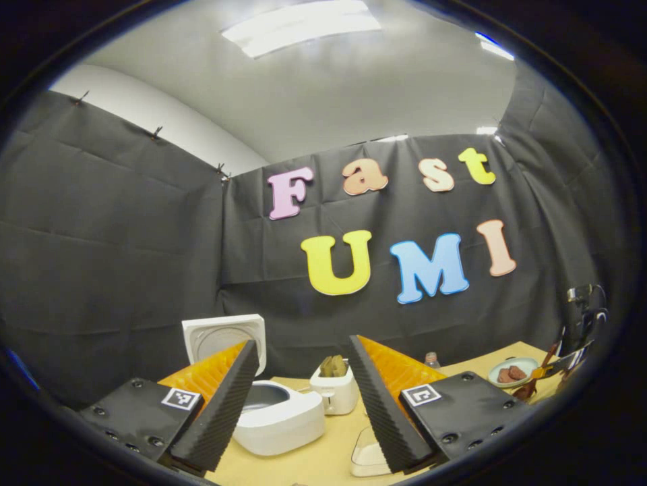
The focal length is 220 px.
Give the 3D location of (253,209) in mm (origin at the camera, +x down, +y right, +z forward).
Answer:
(-240, -435, 1287)

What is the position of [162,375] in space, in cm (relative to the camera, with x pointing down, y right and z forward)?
(72.0, -72.8, 61.0)

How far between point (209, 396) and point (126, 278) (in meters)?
0.971

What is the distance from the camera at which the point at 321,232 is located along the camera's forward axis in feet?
3.660

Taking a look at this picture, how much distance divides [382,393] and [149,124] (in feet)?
7.803

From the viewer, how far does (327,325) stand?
3.156ft

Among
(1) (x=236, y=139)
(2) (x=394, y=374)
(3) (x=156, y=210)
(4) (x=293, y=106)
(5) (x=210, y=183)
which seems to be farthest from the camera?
(1) (x=236, y=139)

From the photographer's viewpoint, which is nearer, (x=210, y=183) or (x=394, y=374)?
(x=394, y=374)

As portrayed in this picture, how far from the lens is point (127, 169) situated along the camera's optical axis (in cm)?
66.0

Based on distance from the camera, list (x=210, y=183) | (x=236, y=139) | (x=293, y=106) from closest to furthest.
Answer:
(x=210, y=183)
(x=293, y=106)
(x=236, y=139)

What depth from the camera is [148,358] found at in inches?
23.18

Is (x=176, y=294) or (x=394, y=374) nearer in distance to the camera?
(x=394, y=374)

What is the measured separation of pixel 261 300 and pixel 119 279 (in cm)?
73.3

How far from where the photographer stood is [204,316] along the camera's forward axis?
39.11 inches

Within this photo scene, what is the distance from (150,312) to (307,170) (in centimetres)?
125.0

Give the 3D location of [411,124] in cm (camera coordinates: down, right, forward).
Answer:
(-178.0, 123.6, 231.6)

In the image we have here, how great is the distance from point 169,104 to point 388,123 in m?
2.688

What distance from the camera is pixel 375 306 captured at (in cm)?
94.4

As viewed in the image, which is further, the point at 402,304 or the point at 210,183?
the point at 210,183

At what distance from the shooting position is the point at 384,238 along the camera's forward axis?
1022 millimetres

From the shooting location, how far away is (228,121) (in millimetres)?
2186

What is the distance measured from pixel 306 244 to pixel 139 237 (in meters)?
0.850

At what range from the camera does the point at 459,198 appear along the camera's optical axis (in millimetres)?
978
